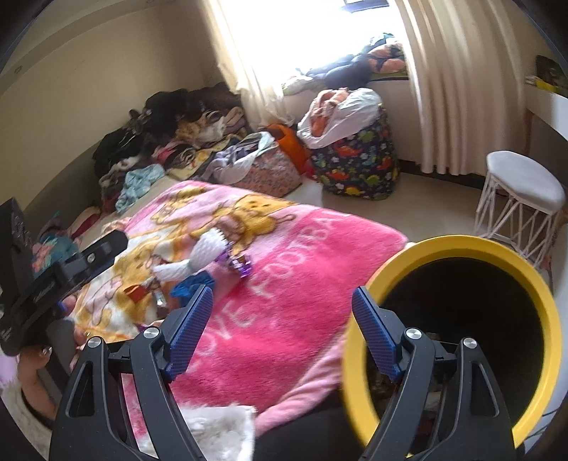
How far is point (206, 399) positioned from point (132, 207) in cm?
119.3

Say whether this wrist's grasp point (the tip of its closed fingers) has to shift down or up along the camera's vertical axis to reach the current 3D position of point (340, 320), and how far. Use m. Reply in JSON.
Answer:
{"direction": "down", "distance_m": 0.063}

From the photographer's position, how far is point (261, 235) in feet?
1.281

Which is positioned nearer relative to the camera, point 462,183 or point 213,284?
point 213,284

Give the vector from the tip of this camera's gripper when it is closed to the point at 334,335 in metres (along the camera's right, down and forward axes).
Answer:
(0.057, 0.077, 0.089)

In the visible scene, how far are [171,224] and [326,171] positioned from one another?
939 millimetres

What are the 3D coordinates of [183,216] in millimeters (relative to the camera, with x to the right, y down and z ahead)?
(-272, -45, 556)

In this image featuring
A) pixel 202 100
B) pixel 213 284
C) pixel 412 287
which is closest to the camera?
pixel 412 287

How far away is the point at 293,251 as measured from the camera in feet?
1.094

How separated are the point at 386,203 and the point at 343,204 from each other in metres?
0.261

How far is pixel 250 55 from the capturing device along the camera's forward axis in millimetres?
1255

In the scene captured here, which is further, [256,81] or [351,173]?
[256,81]

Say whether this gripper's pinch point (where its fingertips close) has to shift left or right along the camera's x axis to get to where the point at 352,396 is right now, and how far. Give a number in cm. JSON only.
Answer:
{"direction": "right", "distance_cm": 5.2}

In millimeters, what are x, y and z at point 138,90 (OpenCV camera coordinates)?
(-1603, -1592, 1628)

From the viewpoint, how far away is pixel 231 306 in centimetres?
28.2

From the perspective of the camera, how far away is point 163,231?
0.555 metres

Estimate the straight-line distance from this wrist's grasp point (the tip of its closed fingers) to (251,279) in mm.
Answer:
188

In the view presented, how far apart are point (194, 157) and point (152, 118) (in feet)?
1.709

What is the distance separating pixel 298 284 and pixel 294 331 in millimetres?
65

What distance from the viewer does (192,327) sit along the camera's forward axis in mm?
90

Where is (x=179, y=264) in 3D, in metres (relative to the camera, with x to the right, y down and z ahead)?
(-0.167, 0.050, 0.323)

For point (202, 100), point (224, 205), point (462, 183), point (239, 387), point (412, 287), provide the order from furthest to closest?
1. point (202, 100)
2. point (462, 183)
3. point (224, 205)
4. point (412, 287)
5. point (239, 387)

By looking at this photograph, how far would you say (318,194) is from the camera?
1.422 m

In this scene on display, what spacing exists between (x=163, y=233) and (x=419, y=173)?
1.429 metres

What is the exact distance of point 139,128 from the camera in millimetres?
1373

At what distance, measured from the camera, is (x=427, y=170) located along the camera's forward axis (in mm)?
1012
